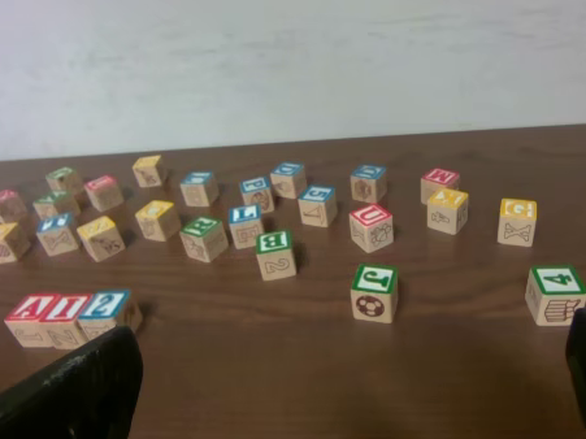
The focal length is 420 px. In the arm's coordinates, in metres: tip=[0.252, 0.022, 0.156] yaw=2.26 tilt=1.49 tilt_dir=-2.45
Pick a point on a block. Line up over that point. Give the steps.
Block: at (556, 290)
Going straight down, the gripper lands: below the picture
Error right in the picture ≈ 0.135 m
Error up in the picture ≈ 0.157 m
Picture right, in the arm's axes = (cos(yaw), sin(yaw)) = (cos(2.26), sin(2.26)) = (-0.636, 0.772)
Picture up, in the arm's axes = (-sin(yaw), cos(yaw)) = (-0.772, -0.636)
Move = error right × picture right + error up × picture up = 0.135 × (-0.636, 0.772) + 0.157 × (-0.772, -0.636) = (-0.207, 0.004) m
Target = tip + move = (0.252, 0.022) + (-0.207, 0.004) = (0.045, 0.026) m
Distance to move = √((-0.207)² + 0.004²) = 0.207 m
Lined up before the move (within 0.02 m)? 0.207 ≥ 0.02, so no
